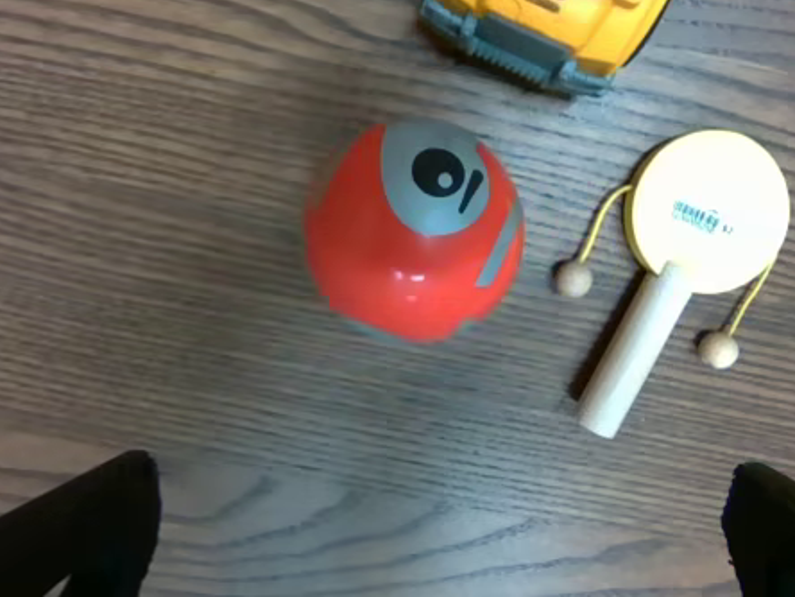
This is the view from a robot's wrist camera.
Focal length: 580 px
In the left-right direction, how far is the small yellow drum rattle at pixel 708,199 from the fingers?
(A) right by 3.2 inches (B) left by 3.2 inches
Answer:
(A) right by 3.2 inches
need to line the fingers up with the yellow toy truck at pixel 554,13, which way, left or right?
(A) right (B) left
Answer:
(A) right
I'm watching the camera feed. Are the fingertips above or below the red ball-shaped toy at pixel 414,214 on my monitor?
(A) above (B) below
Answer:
(B) below
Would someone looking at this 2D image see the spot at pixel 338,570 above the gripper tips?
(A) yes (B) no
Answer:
(B) no
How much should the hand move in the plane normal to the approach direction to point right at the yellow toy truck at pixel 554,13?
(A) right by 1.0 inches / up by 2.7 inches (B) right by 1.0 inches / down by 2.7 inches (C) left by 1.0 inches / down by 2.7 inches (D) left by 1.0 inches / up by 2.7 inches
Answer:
(A) right by 1.0 inches / up by 2.7 inches
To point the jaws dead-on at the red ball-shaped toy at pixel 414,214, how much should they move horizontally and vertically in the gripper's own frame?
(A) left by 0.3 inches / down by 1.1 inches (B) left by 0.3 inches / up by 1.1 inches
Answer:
(B) left by 0.3 inches / up by 1.1 inches
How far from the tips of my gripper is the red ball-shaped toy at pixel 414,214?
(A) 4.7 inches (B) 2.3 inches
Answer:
(B) 2.3 inches
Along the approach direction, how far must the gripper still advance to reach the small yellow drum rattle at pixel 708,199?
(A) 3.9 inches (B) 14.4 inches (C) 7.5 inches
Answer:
(A) 3.9 inches
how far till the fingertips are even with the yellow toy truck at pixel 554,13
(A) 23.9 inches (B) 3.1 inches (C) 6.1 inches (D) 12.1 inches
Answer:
(B) 3.1 inches
